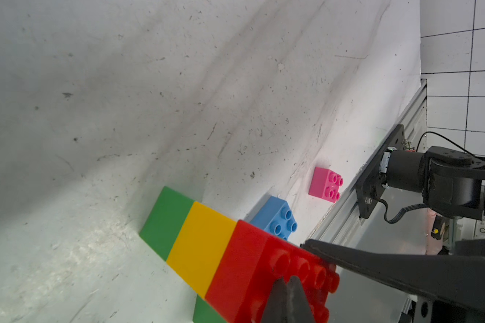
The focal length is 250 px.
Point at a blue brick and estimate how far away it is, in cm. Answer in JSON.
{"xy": [274, 219], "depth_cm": 21.7}
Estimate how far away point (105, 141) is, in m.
0.133
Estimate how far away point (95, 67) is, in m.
0.126
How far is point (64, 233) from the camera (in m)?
0.124
